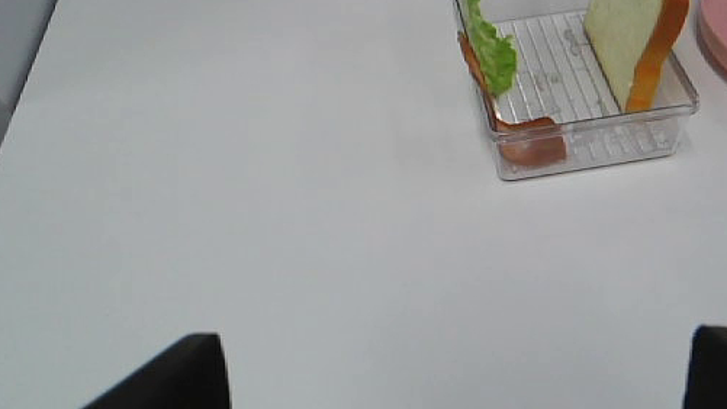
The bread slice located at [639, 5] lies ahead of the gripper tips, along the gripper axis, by 37.9 centimeters.
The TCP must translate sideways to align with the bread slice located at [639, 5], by 12.6 centimeters right.
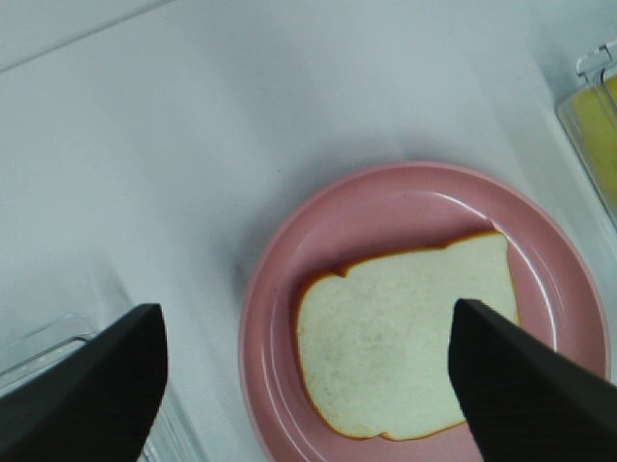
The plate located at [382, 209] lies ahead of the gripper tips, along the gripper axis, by 16.9 centimeters.
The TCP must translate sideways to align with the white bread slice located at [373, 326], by 3.9 centimeters right.
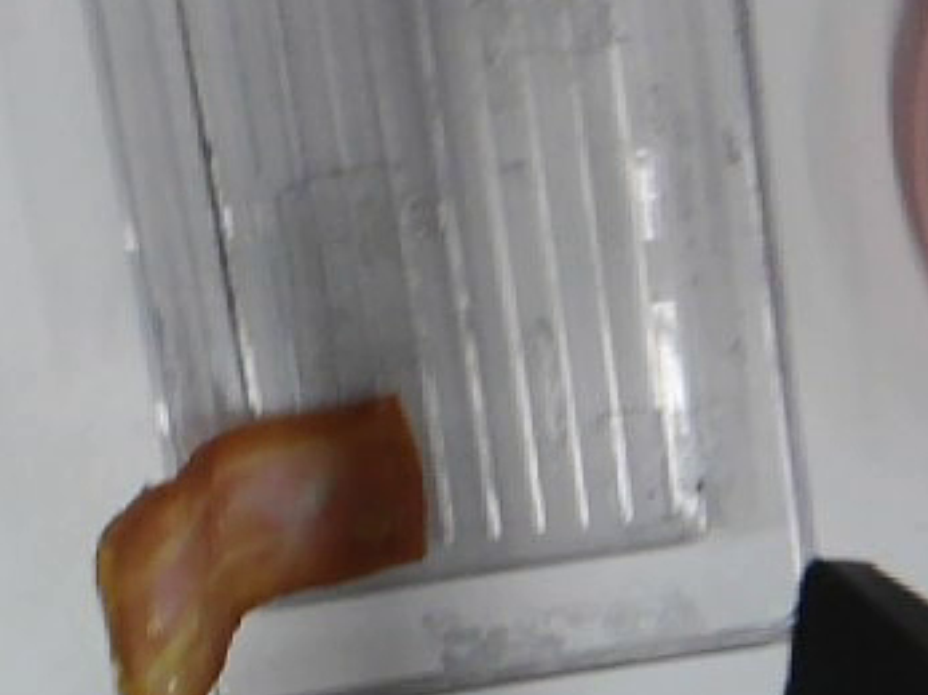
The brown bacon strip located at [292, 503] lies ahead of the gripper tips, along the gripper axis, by 17.7 centimeters.
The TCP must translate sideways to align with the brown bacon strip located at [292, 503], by 1.7 centimeters left.
